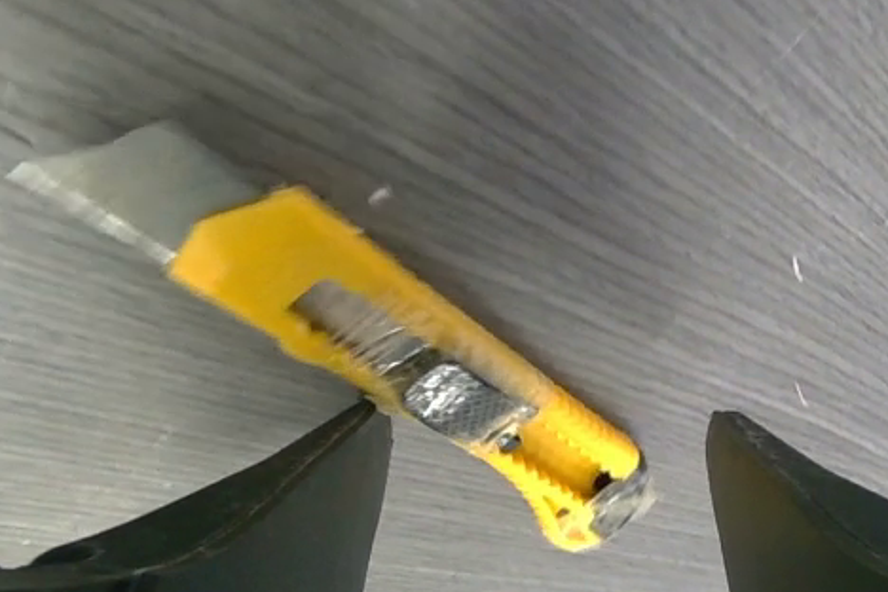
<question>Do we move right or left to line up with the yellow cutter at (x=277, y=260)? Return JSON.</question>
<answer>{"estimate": "left"}</answer>
